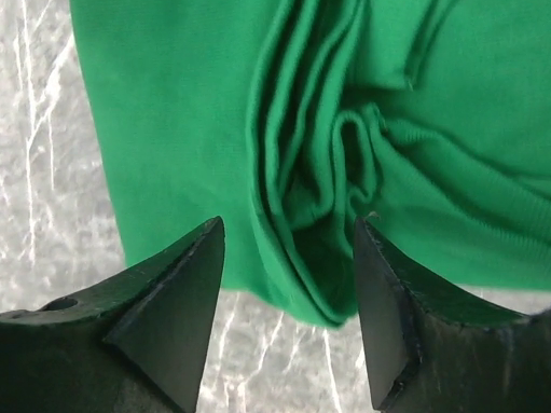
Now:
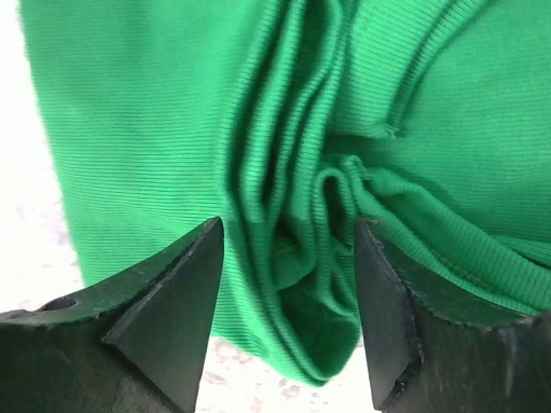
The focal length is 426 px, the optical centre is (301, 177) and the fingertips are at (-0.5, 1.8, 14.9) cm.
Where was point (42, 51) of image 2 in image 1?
[86, 21]
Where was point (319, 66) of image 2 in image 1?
[341, 20]
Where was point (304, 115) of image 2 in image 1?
[325, 66]
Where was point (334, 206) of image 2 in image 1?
[352, 151]
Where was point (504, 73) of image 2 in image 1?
[515, 20]
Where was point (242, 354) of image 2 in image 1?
[267, 310]
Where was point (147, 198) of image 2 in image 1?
[180, 154]
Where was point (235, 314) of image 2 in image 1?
[258, 264]
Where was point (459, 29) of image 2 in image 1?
out of view
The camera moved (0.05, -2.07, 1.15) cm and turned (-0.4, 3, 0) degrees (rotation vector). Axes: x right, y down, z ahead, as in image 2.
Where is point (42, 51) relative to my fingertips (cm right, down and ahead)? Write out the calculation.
In image 1: (86, 21)
Lens distortion: small
With the camera's turn undone = (86, 21) rotated by (0.4, -3, 0) degrees = (57, 13)
Shift in y = 13 - 51 = -38 px
Pixels from centre = 13 - 177 = -164 px
Depth = (focal length * move down - pixels from centre * move ahead) / shift = (426 * (-2.07) - (-164) * 1.15) / (-38) = (-881.82 - (-188.6)) / (-38) = -693.22 / (-38) = 18.2 cm
Right of the camera ≈ -11.2 cm
Down from the camera ≈ -5.5 cm
From the fingertips = (right, down, depth) - fingertips = (-11.2, -5.5, 18.2) - (-0.5, 1.8, 14.9) = (-10.7, -7.3, 3.3) cm
Between the fingers? no
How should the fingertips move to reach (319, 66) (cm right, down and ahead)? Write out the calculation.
In image 1: (341, 20)
Lens distortion: small
With the camera's turn undone = (341, 20) rotated by (0.4, -3, 0) degrees = (319, 17)
Shift in y = 17 - 66 = -49 px
Pixels from centre = 17 - 177 = -160 px
Depth = (focal length * move down - pixels from centre * move ahead) / shift = (426 * (-2.07) - (-160) * 1.15) / (-49) = (-881.82 - (-184)) / (-49) = -697.82 / (-49) = 14.2 cm
Right of the camera = (x - centre x) * depth / focal length = (319 - 301) * 14.2 / 426 = 0.6 cm
Down from the camera = (y - centre y) * depth / focal length = (66 - 177) * 14.2 / 426 = -3.7 cm
From the fingertips = (right, down, depth) - fingertips = (0.6, -3.7, 14.2) - (-0.5, 1.8, 14.9) = (1.1, -5.5, -0.7) cm
Between the fingers? no
